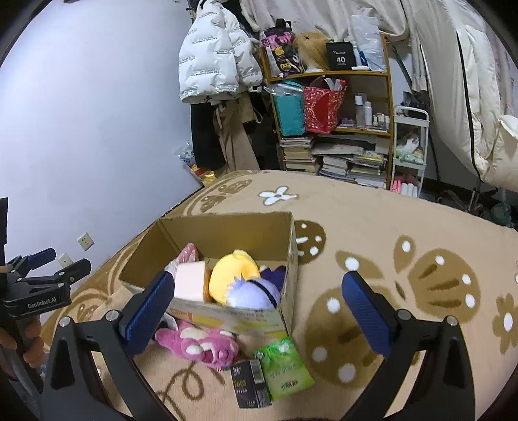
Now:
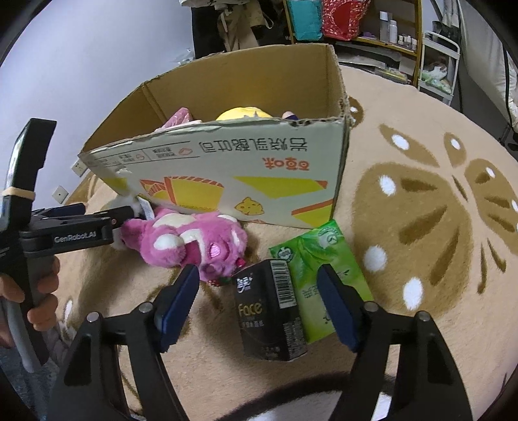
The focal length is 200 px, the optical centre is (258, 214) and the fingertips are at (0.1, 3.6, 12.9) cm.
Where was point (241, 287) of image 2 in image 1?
[235, 372]
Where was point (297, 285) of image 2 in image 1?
[266, 371]
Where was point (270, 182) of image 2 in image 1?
[249, 323]
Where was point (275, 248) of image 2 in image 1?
[254, 351]
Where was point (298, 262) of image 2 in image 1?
[267, 359]
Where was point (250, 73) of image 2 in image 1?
[239, 229]
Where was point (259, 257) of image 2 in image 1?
[246, 355]
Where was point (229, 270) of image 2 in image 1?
[229, 363]
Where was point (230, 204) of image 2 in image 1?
[228, 327]
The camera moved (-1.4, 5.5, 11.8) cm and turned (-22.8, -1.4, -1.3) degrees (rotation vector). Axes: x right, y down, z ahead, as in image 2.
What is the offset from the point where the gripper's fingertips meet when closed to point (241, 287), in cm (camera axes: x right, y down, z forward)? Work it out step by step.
In image 1: (235, 372)
Lens distortion: too large to triangulate
Estimated depth: about 13.0 cm
Right of the camera: about -1.2 cm
Down from the camera: about 4.9 cm
Offset = (right, down, depth) - fingertips = (-1.2, 4.9, 13.0) - (0.1, 3.6, 12.9) = (-1.3, 1.3, 0.1) cm
Would closing now pinch that exact spot? maybe
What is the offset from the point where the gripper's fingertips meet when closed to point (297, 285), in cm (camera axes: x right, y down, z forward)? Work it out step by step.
In image 1: (266, 371)
Lens distortion: large, but it mostly cancels out here
Corrected for the turn = (266, 371) rotated by (22.8, 1.4, 1.3) degrees = (267, 269)
Disparity in x = 267 - 297 = -30 px
Pixels from centre = 267 - 258 = 9 px
Depth = (focal length * move right - pixels from centre * move ahead) / disparity = (200 * (-1.4) - 9 * 11.8) / (-30) = (-280 - 106.2) / (-30) = -386.2 / (-30) = 12.9 cm
Right of the camera: about 2.6 cm
Down from the camera: about 4.8 cm
Offset = (right, down, depth) - fingertips = (2.6, 4.8, 12.9) - (0.1, 3.6, 12.9) = (2.5, 1.2, 0.0) cm
Would closing now pinch that exact spot? maybe
